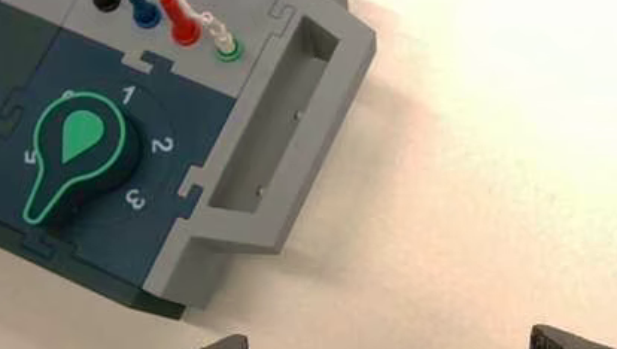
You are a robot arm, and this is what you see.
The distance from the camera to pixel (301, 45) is 32 centimetres.
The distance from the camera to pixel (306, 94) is 33 centimetres.
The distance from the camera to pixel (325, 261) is 34 centimetres.
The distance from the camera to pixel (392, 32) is 37 centimetres.
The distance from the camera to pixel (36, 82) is 33 centimetres.
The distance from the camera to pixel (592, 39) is 36 centimetres.
